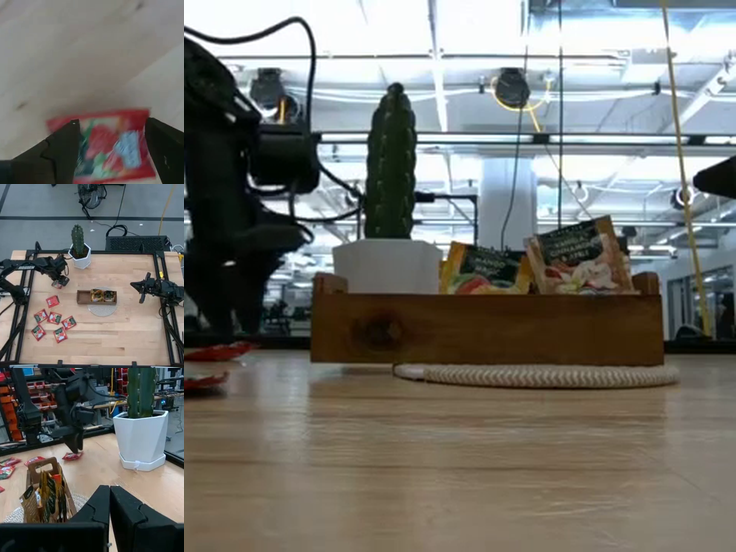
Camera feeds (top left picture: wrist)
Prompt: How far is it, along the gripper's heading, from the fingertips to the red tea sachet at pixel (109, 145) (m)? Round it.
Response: 0.01 metres.

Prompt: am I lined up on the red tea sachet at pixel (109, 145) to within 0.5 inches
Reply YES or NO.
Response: NO.

